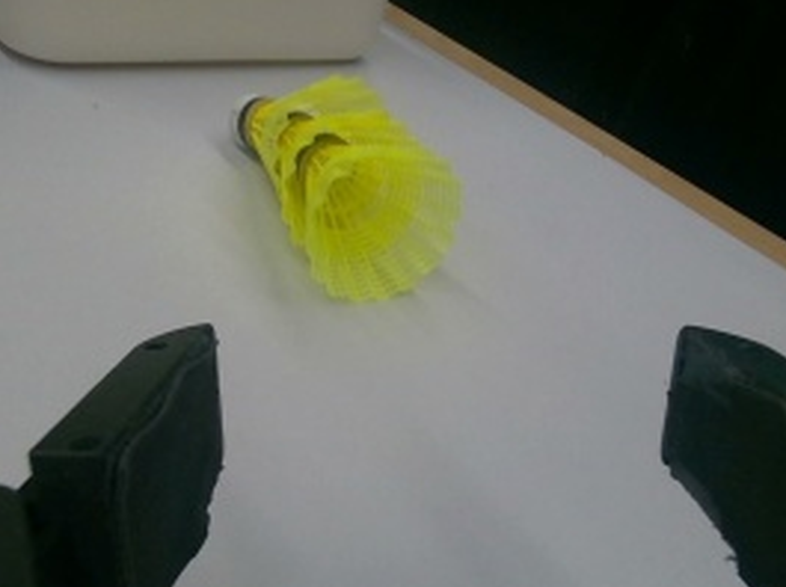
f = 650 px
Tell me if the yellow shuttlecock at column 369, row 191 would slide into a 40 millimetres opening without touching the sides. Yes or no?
No.
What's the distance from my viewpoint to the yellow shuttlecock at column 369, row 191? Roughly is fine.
27 centimetres.
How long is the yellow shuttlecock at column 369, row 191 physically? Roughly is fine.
10 centimetres.
